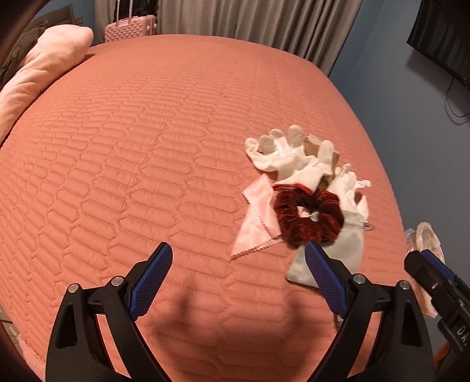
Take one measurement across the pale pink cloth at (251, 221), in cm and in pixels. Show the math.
Actual size ≈ 7.4 cm
Edges: (247, 187), (256, 250)
Apparent size = √((256 - 247)² + (250 - 187)²) = 64 px
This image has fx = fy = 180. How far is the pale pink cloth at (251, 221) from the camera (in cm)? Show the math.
Distance = focal length × actual size / apparent size = 180 × 7.4 / 64 = 20.8 cm
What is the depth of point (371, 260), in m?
0.202
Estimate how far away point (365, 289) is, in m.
0.061
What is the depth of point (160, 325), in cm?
12.4
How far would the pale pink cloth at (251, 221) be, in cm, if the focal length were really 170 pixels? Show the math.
Distance = focal length × actual size / apparent size = 170 × 7.4 / 64 = 19.7 cm
